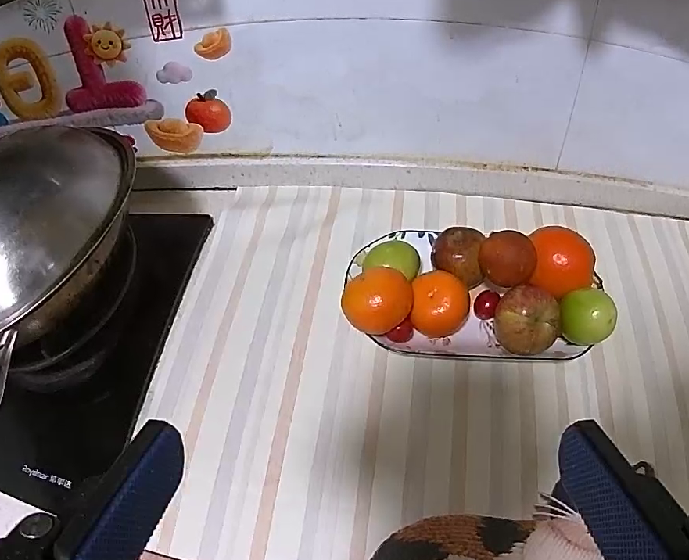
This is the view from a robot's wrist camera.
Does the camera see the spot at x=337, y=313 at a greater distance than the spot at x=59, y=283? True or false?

True

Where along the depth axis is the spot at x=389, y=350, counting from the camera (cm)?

46.6

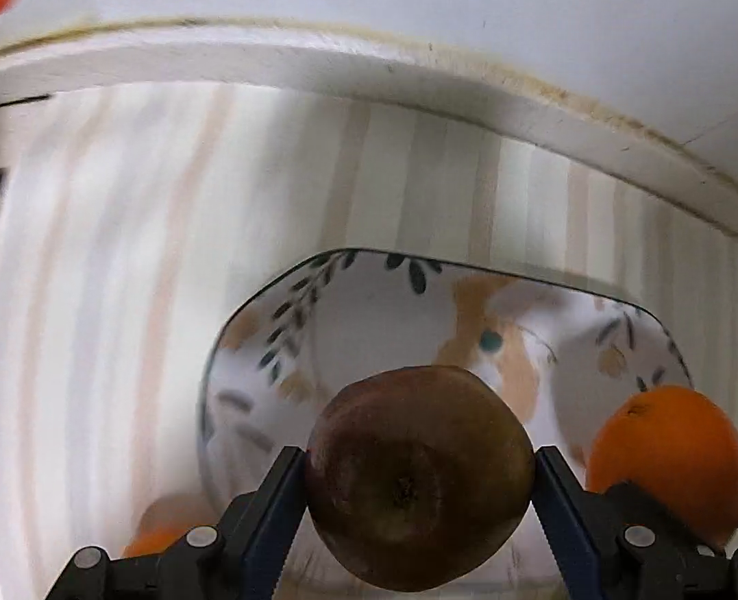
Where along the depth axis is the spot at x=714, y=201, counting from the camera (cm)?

23.3

